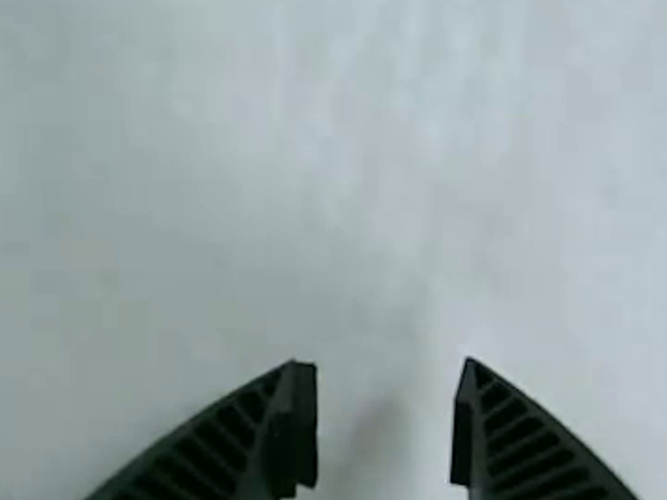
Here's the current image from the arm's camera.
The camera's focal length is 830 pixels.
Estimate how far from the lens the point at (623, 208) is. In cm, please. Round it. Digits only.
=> 14
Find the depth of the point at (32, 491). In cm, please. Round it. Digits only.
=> 16
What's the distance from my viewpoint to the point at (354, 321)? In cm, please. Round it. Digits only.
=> 15
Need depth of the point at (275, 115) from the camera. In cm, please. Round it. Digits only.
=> 15
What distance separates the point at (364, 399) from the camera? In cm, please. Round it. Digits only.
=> 15
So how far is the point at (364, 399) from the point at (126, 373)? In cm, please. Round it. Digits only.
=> 4
